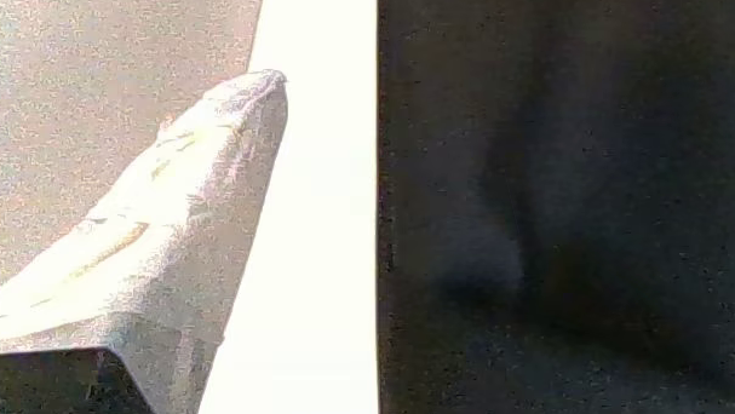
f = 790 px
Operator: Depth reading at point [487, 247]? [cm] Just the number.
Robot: 21.0
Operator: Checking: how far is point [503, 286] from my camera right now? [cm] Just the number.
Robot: 20.1
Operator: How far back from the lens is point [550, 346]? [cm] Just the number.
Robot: 19.3
